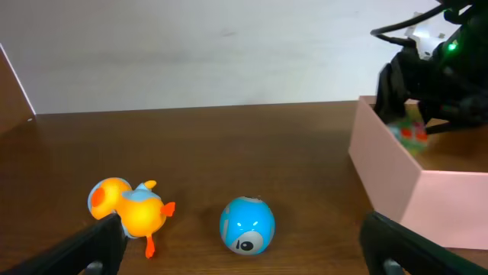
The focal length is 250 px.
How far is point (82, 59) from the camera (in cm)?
56.4
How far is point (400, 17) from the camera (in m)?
0.52
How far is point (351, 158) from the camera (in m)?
0.41
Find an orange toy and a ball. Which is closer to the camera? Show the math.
Orange toy: at (138, 205), depth ≈ 27.2 cm
Ball: at (246, 217), depth ≈ 24.4 cm
Compare the depths: 24.4 < 27.2
Closer to the camera: ball
